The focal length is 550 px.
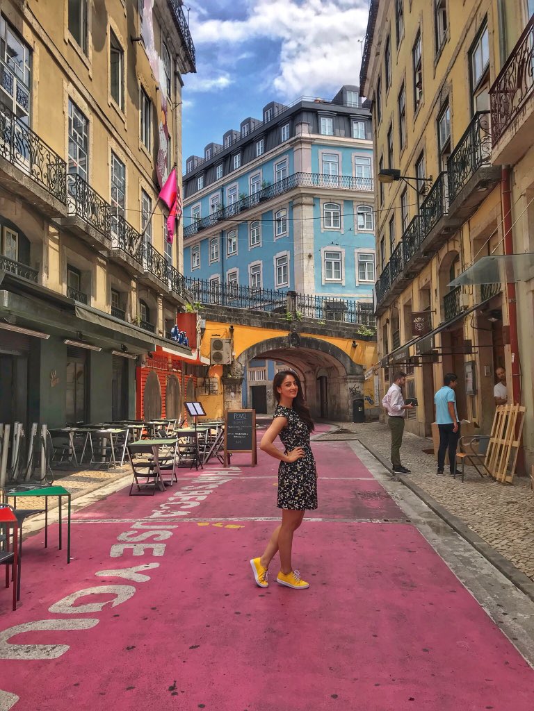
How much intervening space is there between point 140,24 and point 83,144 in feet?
21.3

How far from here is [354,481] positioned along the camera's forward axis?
8.95m

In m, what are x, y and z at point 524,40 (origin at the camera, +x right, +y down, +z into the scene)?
(3.49, -4.27, 7.50)

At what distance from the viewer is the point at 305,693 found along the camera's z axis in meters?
2.61

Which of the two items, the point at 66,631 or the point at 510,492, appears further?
the point at 510,492

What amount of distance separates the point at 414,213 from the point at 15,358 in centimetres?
1248

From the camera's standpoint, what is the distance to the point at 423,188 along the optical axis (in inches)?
612

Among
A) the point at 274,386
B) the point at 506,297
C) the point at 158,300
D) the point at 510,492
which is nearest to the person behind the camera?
the point at 274,386

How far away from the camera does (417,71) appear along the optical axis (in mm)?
17000

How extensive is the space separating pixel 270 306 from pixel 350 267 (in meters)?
8.08

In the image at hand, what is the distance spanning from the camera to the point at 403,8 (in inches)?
720

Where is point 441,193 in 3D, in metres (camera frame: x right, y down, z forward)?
(4.11, -3.82, 13.02)

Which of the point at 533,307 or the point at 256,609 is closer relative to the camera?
the point at 256,609

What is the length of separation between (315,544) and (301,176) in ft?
107

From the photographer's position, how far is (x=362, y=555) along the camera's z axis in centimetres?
480

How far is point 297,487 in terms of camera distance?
13.0 ft

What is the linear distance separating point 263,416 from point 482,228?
23.9 meters

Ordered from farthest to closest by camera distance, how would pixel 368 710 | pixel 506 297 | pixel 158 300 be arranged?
pixel 158 300 > pixel 506 297 > pixel 368 710

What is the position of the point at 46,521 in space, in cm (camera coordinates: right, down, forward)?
(-222, 168, 559)

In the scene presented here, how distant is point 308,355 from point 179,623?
27481 millimetres

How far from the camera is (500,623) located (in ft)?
11.2

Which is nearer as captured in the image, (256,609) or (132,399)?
(256,609)

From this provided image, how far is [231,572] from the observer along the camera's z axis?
14.4 feet
